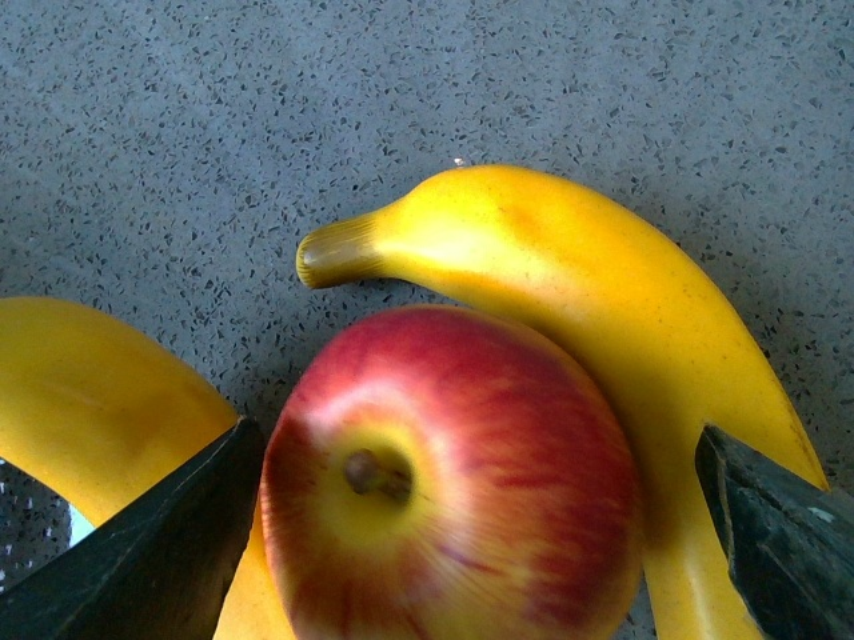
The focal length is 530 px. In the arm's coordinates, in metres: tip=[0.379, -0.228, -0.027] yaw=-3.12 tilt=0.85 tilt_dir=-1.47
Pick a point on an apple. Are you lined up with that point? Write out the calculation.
Apple: at (451, 483)
Going straight down, the gripper lands at: (472, 439)
Gap right in the picture ≈ -0.003 m
Gap up in the picture ≈ -0.009 m
Picture right, in the arm's axes = (cos(yaw), sin(yaw)) = (cos(-3.12), sin(-3.12)) = (-1.000, -0.022)
Picture up, in the arm's axes = (-sin(yaw), cos(yaw)) = (0.022, -1.000)
Move = gap right · picture right + gap up · picture up = -0.003 · (-1.000, -0.022) + (-0.009) · (0.022, -1.000) = (0.003, 0.009) m
Goal = tip + move = (0.379, -0.228) + (0.003, 0.009) = (0.382, -0.219) m
Length of the move = √(0.003² + 0.009²) = 0.009 m
Lined up (within 0.02 m)? 0.009 < 0.02, so yes
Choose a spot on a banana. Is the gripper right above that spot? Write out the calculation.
Banana: at (521, 243)
Going straight down, the gripper lands at: (472, 439)
Gap right in the picture ≈ 0.012 m
Gap up in the picture ≈ 0.047 m
Picture right, in the arm's axes = (cos(yaw), sin(yaw)) = (cos(-3.12), sin(-3.12)) = (-1.000, -0.022)
Picture up, in the arm's axes = (-sin(yaw), cos(yaw)) = (0.022, -1.000)
Move = gap right · picture right + gap up · picture up = 0.012 · (-1.000, -0.022) + 0.047 · (0.022, -1.000) = (-0.011, -0.047) m
Goal = tip + move = (0.379, -0.228) + (-0.011, -0.047) = (0.368, -0.275) m
Length of the move = √((-0.011)² + (-0.047)²) = 0.048 m
Lined up (within 0.02 m)? 0.048 ≥ 0.02, so no
